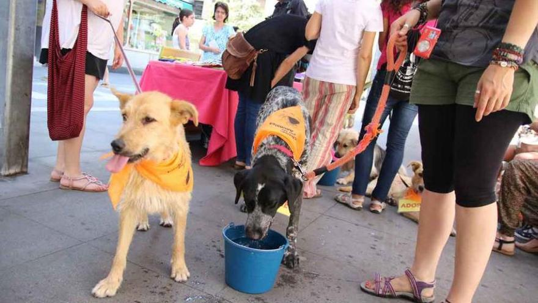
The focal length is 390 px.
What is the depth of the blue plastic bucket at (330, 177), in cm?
568.0
